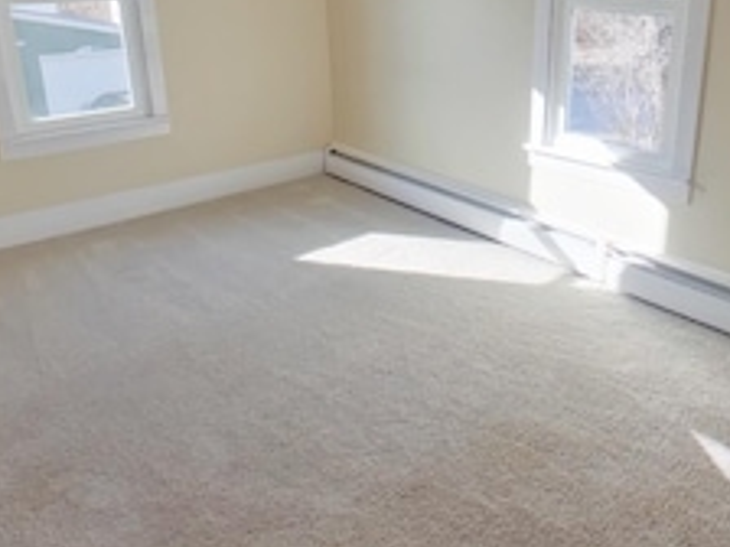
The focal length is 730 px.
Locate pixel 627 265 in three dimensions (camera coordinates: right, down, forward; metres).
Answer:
(1.13, -0.05, 3.00)

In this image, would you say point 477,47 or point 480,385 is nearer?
point 480,385

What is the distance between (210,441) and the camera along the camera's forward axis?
2342mm

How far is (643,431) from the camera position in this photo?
224cm

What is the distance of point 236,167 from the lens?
14.7 feet

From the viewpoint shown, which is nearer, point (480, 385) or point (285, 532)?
point (285, 532)

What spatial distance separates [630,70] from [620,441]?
61.0 inches

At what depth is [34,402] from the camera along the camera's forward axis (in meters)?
2.59

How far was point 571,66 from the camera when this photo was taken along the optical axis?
311 centimetres

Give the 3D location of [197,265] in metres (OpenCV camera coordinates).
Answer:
(-0.76, -0.07, 3.54)

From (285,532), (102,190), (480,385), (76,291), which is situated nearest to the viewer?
(285,532)

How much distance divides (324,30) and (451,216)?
5.05ft

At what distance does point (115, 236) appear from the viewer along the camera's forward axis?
12.9ft

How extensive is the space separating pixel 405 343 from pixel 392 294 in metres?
0.41

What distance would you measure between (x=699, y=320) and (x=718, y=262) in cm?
24

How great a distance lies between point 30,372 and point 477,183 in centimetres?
217

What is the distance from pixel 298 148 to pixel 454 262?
66.2 inches

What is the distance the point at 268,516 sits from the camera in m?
2.04

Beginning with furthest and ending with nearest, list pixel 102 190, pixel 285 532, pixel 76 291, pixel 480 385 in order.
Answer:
pixel 102 190
pixel 76 291
pixel 480 385
pixel 285 532

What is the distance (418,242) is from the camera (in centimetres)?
369

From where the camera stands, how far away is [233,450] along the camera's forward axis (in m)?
2.29

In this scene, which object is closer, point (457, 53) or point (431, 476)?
point (431, 476)

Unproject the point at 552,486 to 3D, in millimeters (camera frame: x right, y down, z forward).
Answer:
(531, 570, 2055)
